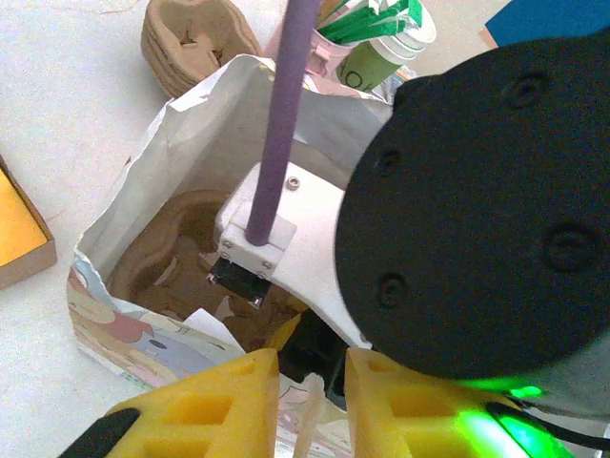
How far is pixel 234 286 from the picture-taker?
0.144m

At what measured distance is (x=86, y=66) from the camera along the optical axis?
1.258 ft

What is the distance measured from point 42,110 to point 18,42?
75 millimetres

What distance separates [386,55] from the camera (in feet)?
1.652

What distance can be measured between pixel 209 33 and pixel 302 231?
0.357 m

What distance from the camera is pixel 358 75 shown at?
54.6 centimetres

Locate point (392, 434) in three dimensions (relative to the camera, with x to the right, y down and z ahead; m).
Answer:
(0.013, 0.031, 0.056)

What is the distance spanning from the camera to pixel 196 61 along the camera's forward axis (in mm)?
397

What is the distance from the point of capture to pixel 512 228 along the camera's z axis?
0.054 m

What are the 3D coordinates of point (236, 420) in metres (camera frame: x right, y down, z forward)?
(-0.011, 0.031, 0.060)

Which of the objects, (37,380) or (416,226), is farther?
(37,380)

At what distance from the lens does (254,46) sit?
39.8 centimetres

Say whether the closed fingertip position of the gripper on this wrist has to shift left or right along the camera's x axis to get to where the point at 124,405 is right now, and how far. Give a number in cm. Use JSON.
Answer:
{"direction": "left", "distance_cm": 3.4}

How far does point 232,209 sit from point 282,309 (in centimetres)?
12.3

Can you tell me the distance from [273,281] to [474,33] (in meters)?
0.732

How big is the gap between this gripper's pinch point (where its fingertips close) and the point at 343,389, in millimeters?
67

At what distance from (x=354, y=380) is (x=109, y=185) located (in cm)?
34.7

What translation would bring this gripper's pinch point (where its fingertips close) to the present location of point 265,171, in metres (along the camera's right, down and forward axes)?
(-0.013, -0.051, 0.010)

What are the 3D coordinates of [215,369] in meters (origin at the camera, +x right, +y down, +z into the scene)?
(-0.019, 0.030, 0.079)

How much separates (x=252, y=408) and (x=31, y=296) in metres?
0.310

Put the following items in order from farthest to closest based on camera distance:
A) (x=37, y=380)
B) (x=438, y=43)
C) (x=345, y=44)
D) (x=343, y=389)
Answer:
(x=438, y=43), (x=345, y=44), (x=37, y=380), (x=343, y=389)

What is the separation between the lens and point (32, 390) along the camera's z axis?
0.274 meters

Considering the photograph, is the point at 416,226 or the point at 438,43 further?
the point at 438,43

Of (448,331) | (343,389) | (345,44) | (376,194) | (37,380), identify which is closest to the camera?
(448,331)

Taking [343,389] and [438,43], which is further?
[438,43]

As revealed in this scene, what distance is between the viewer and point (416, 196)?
0.227 ft

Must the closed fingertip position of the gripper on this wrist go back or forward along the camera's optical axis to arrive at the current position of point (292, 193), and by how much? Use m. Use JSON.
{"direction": "forward", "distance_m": 0.052}
